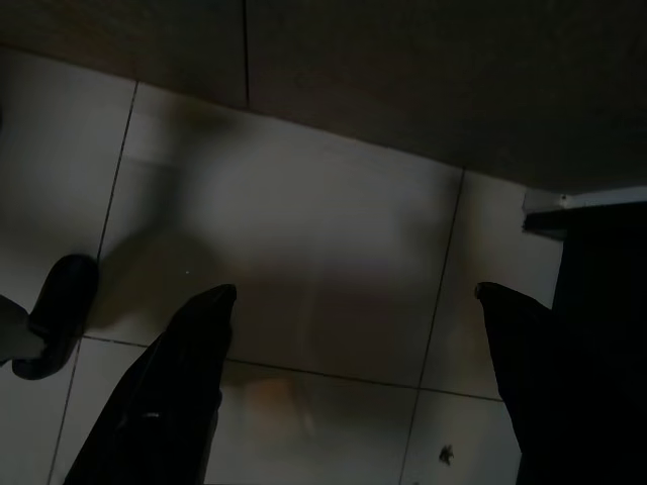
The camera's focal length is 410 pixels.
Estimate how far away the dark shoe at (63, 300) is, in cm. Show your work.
Physical size ≈ 17.9 cm
Edge pixels: (35, 378), (80, 255)
Apparent size = √((80 - 35)² + (378 - 255)²) = 131 px
Distance = focal length × physical size / apparent size = 410 × 17.9 / 131 = 56.0 cm
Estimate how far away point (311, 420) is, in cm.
67.2
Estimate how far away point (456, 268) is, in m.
0.719
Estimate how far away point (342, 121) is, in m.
0.587
